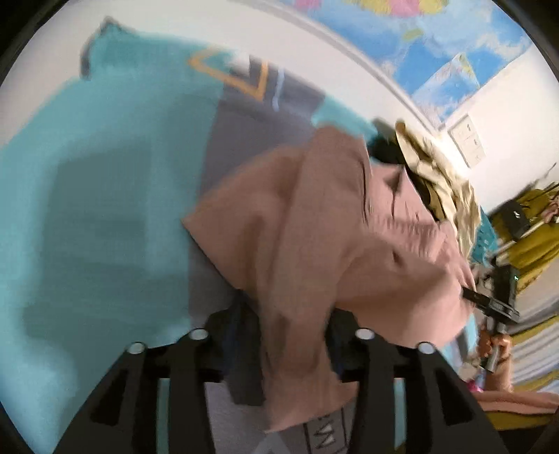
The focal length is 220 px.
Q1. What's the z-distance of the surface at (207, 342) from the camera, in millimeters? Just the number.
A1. 71

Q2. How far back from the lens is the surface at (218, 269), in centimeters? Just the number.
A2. 13.0

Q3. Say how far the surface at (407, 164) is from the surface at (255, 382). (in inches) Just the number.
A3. 16.6

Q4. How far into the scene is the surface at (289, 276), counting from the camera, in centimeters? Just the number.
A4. 10.0

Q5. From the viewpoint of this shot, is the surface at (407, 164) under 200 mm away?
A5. Nope

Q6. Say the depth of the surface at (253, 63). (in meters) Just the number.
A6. 0.238

